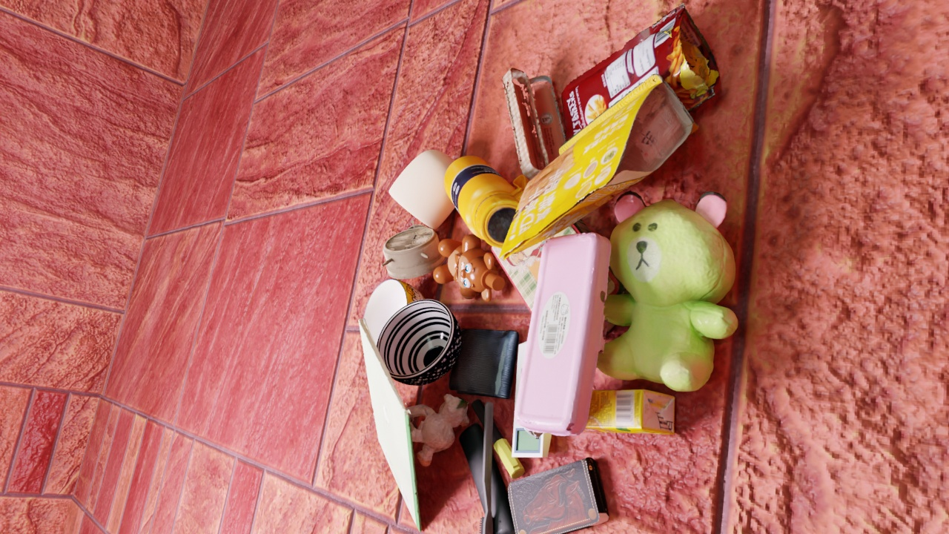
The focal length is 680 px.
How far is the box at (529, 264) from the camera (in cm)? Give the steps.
Edge pixels: (491, 248), (613, 327)
True size parallel to the image plane ≈ 17.7 cm
Apparent size = √((613 − 491)² + (327 − 248)²) = 145 px
Distance from the camera = focal length × true size ÷ apparent size = 680 × 17.7 ÷ 145 = 83.0 cm
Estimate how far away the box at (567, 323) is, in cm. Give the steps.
Edge pixels: (584, 233), (547, 433)
True size parallel to the image plane ≈ 20.8 cm
Apparent size = √((584 − 547)² + (433 − 233)²) = 203 px
Distance from the camera = focal length × true size ÷ apparent size = 680 × 20.8 ÷ 203 = 69.7 cm
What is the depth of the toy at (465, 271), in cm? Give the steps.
Edge pixels: (432, 277), (503, 277)
True size parallel to the image plane ≈ 9.8 cm
Apparent size = 503 − 432 = 71 px
Distance from the camera = focal length × true size ÷ apparent size = 680 × 9.8 ÷ 71 = 93.9 cm
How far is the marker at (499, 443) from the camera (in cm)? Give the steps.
Edge pixels: (475, 400), (519, 477)
True size parallel to the image plane ≈ 11.2 cm
Apparent size = √((519 − 475)² + (477 − 400)²) = 89 px
Distance from the camera = focal length × true size ÷ apparent size = 680 × 11.2 ÷ 89 = 85.6 cm
